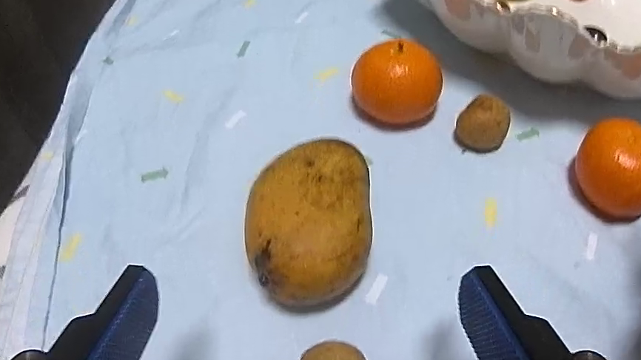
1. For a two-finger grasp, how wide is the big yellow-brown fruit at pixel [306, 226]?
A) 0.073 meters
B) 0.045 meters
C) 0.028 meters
B)
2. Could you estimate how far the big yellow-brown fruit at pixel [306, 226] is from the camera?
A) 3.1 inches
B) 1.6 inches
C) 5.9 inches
C)
